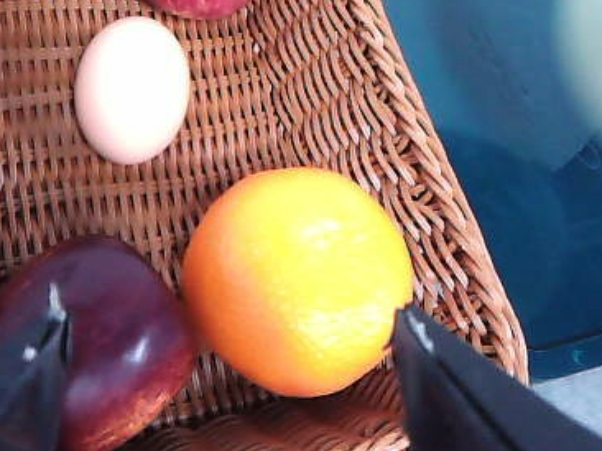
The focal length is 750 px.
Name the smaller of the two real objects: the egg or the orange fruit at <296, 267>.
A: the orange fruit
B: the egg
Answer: B
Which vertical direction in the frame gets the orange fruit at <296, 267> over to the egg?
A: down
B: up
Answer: B
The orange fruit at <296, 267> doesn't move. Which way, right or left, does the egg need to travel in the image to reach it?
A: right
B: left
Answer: A
